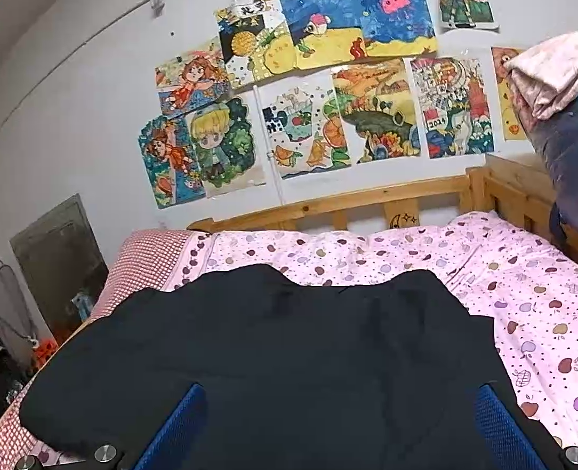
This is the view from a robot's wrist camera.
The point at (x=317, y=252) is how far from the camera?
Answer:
Roughly 65.7cm.
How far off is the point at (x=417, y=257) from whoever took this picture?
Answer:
About 57.6cm from the camera.
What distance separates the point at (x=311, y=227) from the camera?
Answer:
Estimated at 120.1cm.
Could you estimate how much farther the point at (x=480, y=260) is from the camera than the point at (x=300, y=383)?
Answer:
25.7cm more distance.
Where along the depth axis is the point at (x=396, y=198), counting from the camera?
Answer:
Somewhere near 108.8cm.
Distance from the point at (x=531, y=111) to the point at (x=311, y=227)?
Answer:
Roughly 85.5cm.
